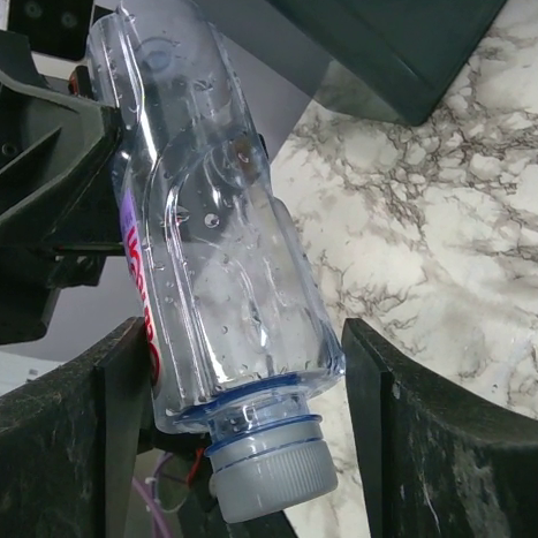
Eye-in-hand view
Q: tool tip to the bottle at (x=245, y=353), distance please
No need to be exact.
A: The Euclidean distance from the gripper fingertips to the bottle is 1in.
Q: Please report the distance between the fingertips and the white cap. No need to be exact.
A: Straight-line range from the fingertips to the white cap: 2in.
